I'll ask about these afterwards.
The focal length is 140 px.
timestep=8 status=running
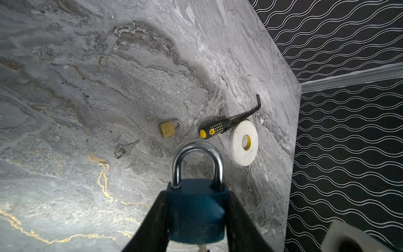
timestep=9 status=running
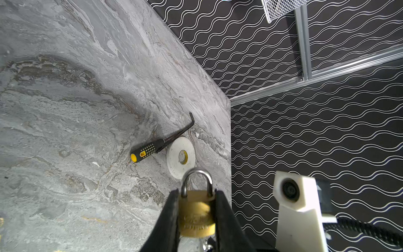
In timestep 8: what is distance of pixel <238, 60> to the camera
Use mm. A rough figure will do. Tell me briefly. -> About 408 millimetres.
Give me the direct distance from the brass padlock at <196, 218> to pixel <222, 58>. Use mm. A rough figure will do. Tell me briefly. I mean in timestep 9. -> Just about 680 millimetres.
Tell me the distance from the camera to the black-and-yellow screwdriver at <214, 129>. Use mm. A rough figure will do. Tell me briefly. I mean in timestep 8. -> 303 millimetres, roughly.
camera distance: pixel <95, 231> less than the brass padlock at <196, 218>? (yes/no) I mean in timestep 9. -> No.
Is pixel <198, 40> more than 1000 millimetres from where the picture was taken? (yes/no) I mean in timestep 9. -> No.
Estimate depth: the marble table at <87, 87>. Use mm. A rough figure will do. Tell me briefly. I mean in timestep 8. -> It's 197 millimetres away.
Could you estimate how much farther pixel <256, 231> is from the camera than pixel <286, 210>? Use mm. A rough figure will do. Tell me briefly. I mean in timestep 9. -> Pixel <256, 231> is 433 millimetres farther back.
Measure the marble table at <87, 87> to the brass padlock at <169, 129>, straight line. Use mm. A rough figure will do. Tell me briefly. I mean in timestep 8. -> Best guess: 132 millimetres.
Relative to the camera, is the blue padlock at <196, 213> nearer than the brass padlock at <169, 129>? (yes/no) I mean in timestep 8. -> Yes.
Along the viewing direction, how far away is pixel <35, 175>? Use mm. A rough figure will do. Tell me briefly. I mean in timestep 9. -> Pixel <35, 175> sits about 204 millimetres away.
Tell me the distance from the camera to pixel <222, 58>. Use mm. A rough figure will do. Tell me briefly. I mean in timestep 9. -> Looks like 667 millimetres.
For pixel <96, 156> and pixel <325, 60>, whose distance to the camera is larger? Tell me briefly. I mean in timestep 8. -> My answer is pixel <325, 60>.
